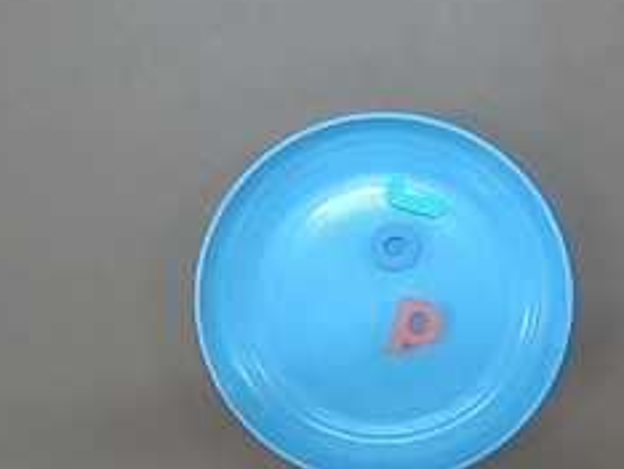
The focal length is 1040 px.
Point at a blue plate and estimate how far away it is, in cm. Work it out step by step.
Pixel: (385, 273)
Edges: (196, 298), (572, 298)
Apparent span = 572 − 196 = 376 px
Physical span ≈ 19.7 cm
Depth = focal length × physical span ÷ apparent span = 1040 × 19.7 ÷ 376 = 54.5 cm
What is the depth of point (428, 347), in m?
0.561
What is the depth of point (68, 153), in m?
0.555
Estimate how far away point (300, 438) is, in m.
0.556
